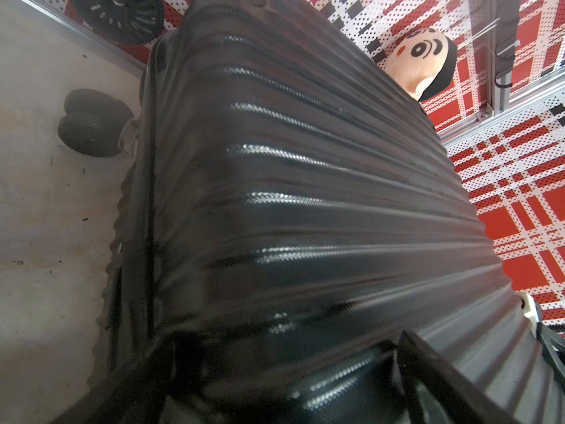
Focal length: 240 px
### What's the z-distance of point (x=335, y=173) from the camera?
around 0.132 m

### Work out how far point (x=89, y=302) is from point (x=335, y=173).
around 0.236 m

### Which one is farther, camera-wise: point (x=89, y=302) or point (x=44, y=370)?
point (x=89, y=302)

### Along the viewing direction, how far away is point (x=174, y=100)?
around 0.125 m

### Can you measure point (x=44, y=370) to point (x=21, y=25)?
around 0.324 m

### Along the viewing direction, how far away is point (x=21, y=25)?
around 0.253 m

